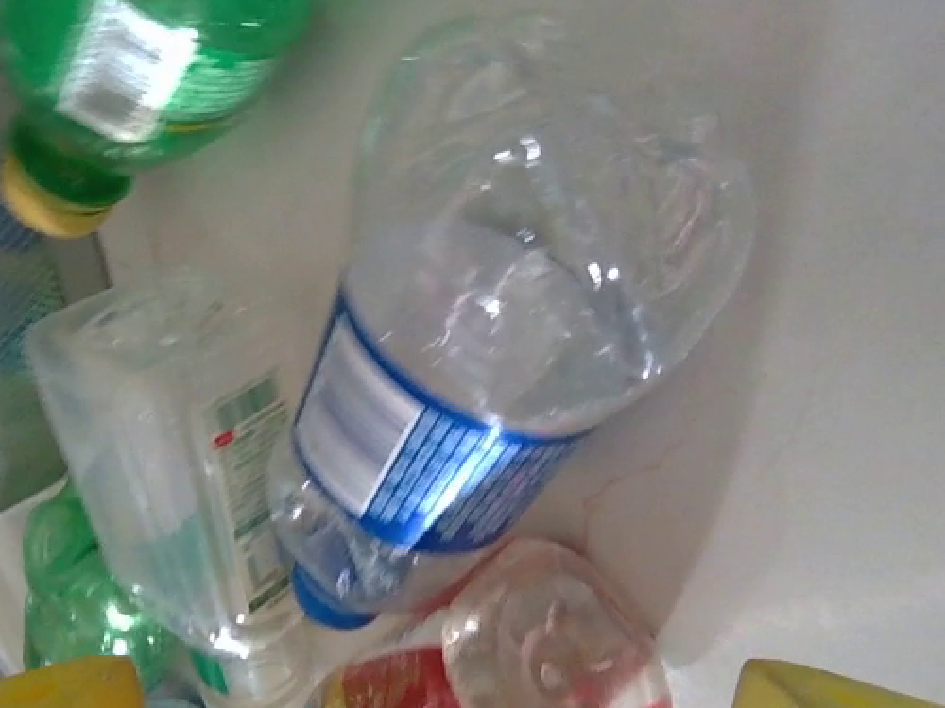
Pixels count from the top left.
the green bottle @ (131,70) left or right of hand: Left
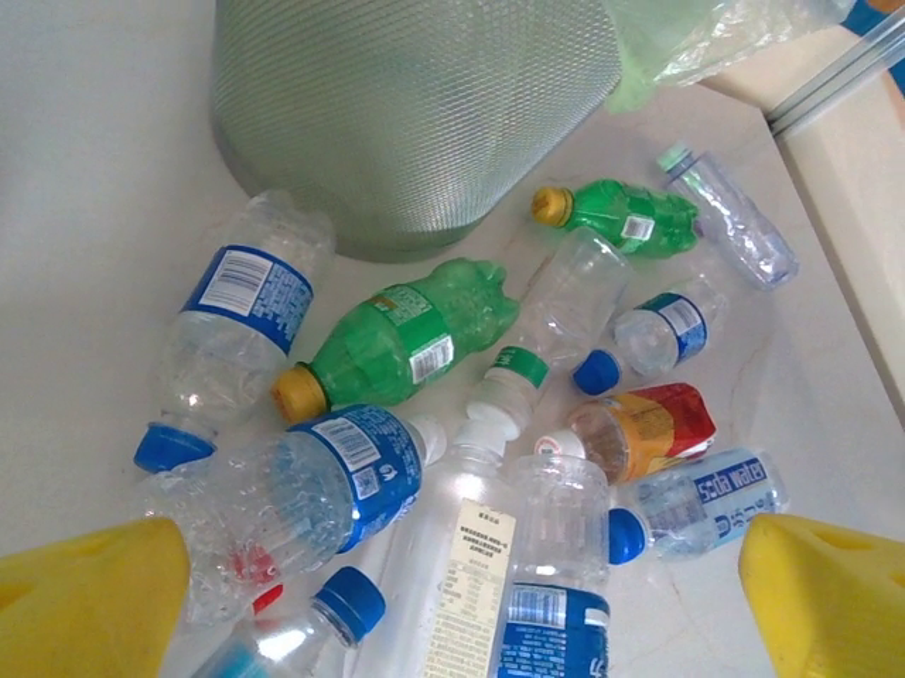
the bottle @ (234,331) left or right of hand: Left
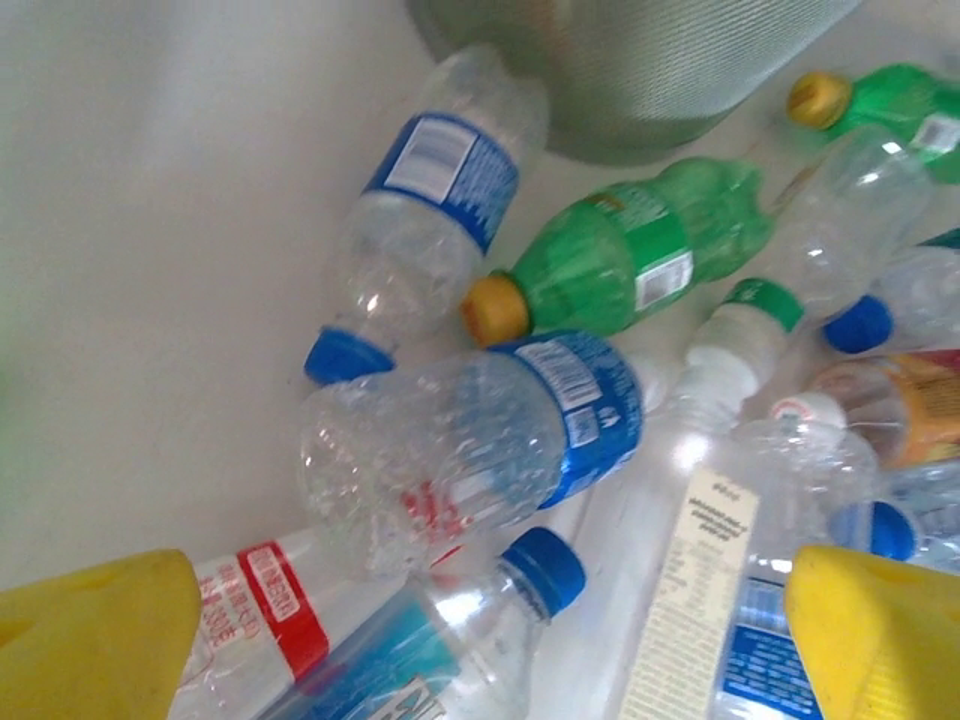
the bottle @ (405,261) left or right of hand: Left
